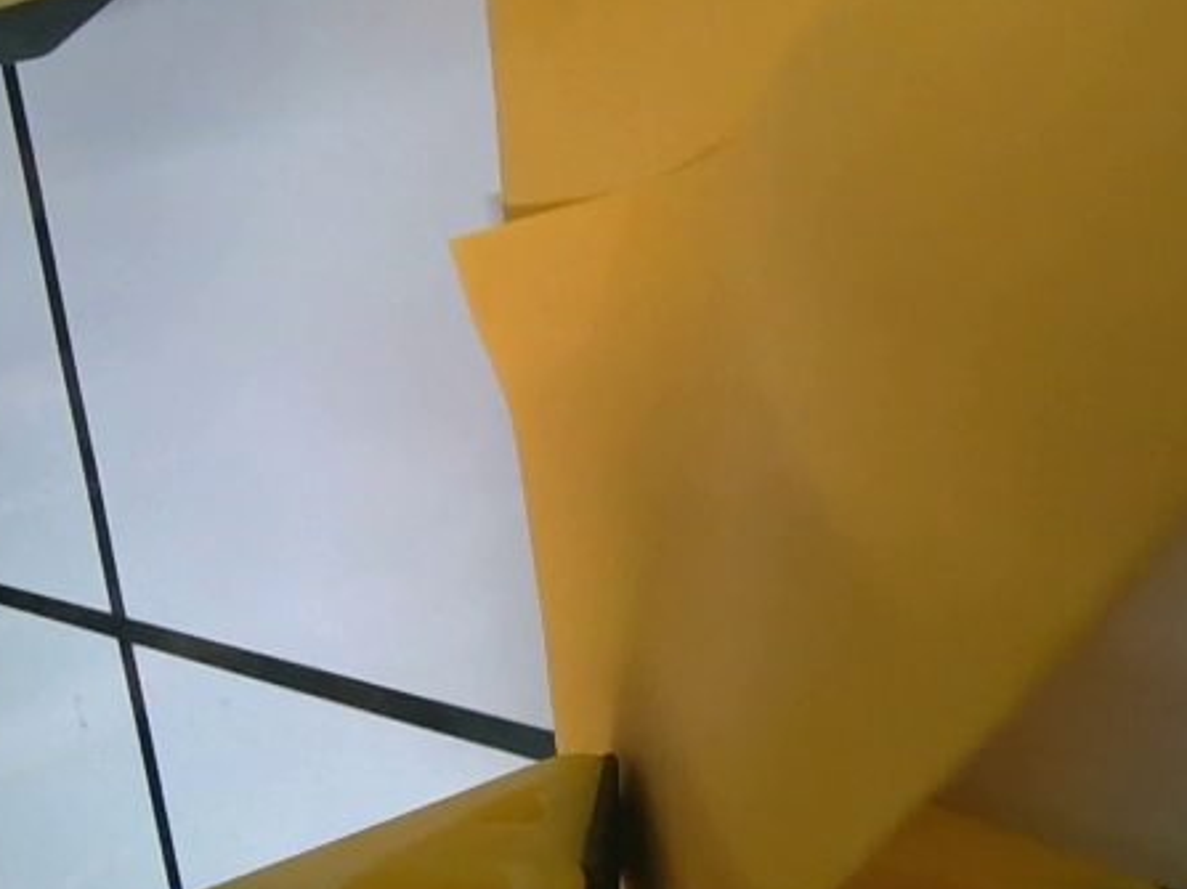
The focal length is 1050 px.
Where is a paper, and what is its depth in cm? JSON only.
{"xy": [880, 383], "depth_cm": 7.1}
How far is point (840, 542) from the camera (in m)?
0.074
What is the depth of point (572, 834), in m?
0.073
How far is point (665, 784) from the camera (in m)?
0.084
